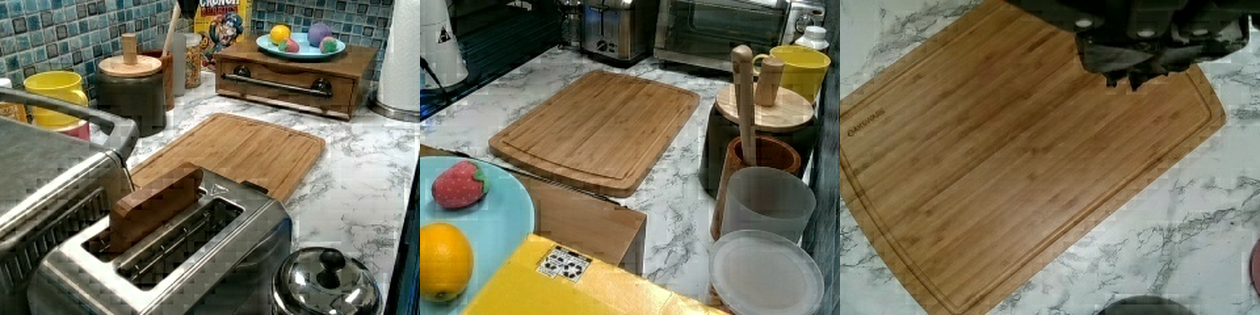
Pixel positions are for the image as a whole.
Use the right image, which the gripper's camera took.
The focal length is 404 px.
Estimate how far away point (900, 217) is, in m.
0.453
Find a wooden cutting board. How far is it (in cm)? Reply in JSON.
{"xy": [1012, 158], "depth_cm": 46.2}
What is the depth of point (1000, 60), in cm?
48.1
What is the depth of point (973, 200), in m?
0.455
